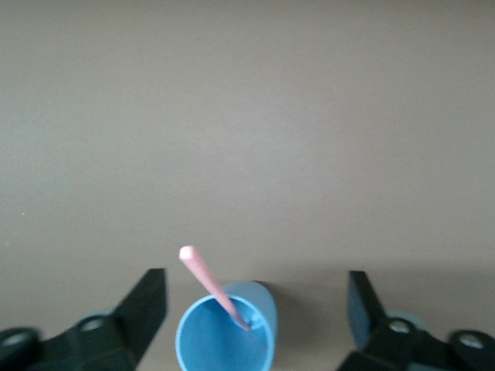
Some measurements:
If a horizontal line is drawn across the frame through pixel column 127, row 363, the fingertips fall above it.
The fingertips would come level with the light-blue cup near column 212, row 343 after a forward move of 14.5 centimeters.
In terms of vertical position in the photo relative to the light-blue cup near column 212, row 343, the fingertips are further up.
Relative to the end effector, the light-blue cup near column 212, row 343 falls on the left.
